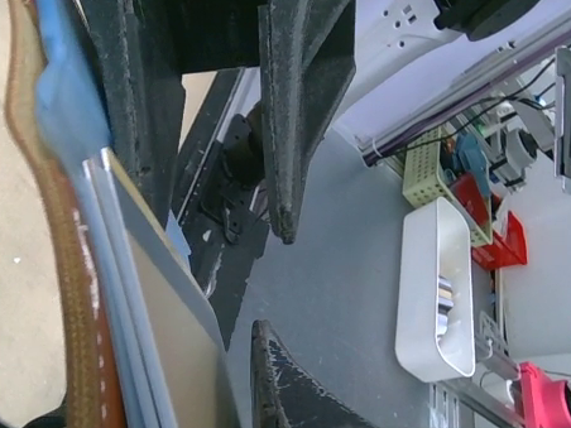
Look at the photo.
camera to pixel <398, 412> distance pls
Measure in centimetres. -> Estimated at 73cm.
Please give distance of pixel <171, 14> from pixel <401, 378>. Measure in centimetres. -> About 73cm.
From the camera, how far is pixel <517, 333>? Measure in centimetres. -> Estimated at 293cm.
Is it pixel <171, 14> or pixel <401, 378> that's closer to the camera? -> The closer one is pixel <171, 14>.
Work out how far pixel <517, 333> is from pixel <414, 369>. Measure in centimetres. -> Roughly 250cm.
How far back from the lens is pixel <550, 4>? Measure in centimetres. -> Around 75cm.
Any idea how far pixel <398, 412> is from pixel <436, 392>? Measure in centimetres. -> It's about 12cm.
